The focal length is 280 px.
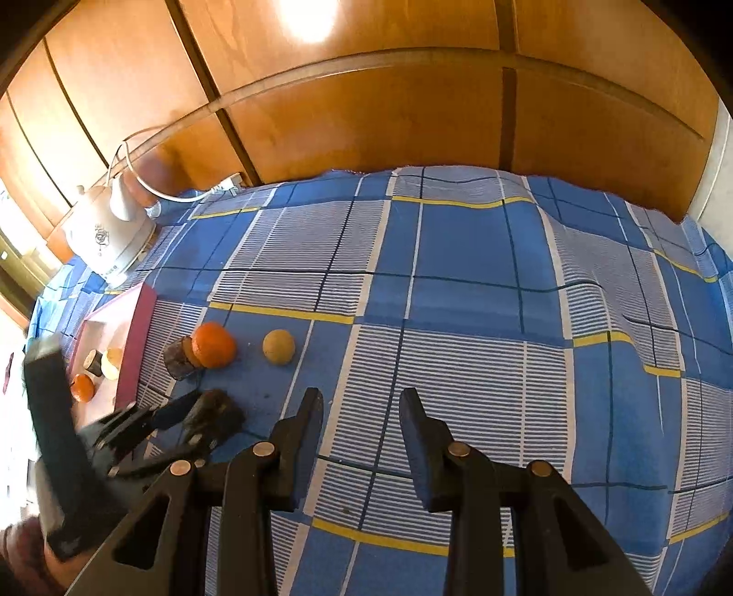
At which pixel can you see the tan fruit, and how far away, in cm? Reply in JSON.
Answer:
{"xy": [278, 347], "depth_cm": 21.2}

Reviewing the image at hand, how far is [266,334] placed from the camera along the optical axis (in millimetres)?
220

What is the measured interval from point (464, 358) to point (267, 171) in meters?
0.404

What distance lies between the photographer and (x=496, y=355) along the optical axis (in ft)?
0.620

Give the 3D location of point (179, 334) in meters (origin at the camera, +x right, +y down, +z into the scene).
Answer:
(-0.200, 0.015, 0.265)

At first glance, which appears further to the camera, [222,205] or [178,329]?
[222,205]

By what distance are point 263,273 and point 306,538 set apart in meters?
0.248

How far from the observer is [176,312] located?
28.3 cm

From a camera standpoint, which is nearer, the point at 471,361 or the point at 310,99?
the point at 471,361

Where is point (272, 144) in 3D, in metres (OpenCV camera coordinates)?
(-0.132, -0.264, 0.348)

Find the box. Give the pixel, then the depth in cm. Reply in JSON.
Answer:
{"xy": [135, 339], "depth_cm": 24.9}

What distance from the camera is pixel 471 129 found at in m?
0.275

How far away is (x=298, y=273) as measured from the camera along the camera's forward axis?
270 millimetres

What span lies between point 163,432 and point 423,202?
36.1 cm

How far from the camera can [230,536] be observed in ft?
0.141

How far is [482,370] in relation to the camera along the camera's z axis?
7.36 inches

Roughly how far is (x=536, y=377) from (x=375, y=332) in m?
0.129

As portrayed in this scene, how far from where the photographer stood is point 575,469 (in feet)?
0.429

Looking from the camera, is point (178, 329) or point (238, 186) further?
point (238, 186)
